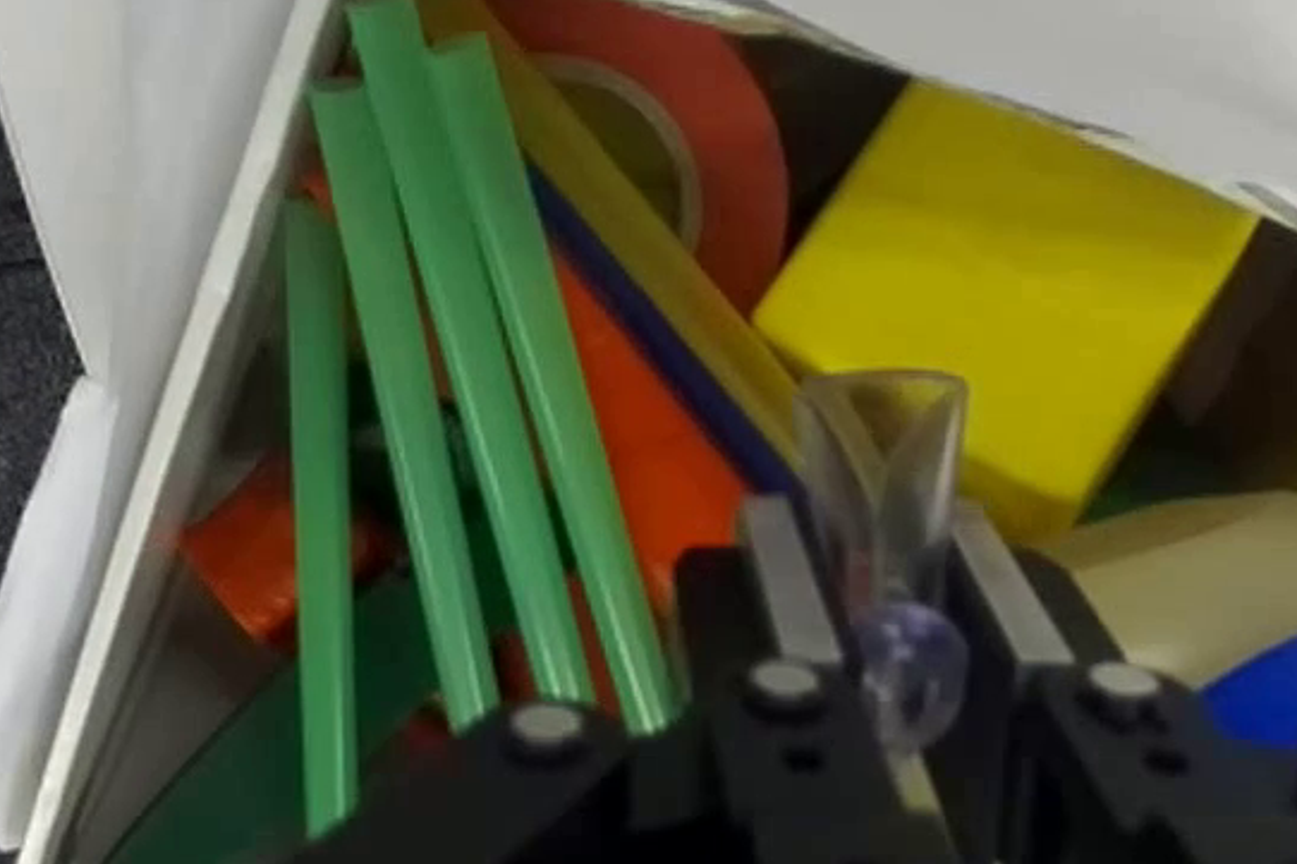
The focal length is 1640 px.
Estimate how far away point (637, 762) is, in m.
0.125
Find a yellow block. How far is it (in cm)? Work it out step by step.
Pixel: (1003, 274)
Edges: (842, 181), (1158, 393)
Apparent span = √((1158 − 842)² + (393 − 181)²) = 381 px
Real span ≈ 5.0 cm
Distance from the camera = focal length × real span / apparent span = 1640 × 5.0 / 381 = 21.5 cm
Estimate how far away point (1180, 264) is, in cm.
21.2
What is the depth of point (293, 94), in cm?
18.8
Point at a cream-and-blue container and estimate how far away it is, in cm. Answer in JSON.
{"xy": [1219, 577], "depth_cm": 19.9}
